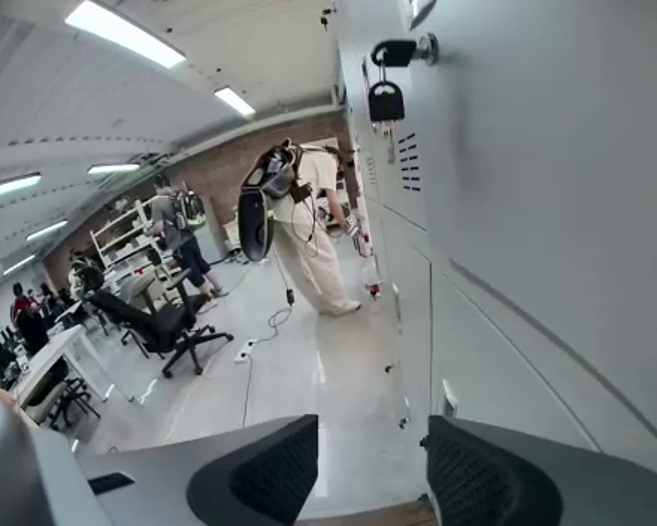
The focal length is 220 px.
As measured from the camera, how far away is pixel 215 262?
491.0 centimetres

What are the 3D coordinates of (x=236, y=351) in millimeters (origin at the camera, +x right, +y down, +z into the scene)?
(-792, 709, 1792)

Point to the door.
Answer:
[623,218]

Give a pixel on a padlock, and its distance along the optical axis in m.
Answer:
(387, 100), 0.136 m

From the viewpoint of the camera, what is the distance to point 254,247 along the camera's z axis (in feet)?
4.89

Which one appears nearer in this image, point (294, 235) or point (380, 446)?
point (380, 446)

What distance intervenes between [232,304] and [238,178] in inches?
121.07

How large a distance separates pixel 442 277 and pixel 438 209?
71 millimetres

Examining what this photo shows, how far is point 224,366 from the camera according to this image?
5.419ft

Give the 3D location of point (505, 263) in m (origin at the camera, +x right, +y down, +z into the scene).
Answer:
(0.086, -0.003, 0.091)

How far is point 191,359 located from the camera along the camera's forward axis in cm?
186.9

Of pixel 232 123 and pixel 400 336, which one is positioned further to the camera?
pixel 232 123

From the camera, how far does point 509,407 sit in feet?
0.32

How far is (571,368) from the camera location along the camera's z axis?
51 mm

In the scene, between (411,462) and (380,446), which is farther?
(380,446)

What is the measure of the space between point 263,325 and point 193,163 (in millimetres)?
4314

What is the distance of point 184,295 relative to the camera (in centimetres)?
165.2

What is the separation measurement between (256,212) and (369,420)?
53.04 inches

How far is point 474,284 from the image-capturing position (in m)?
0.14
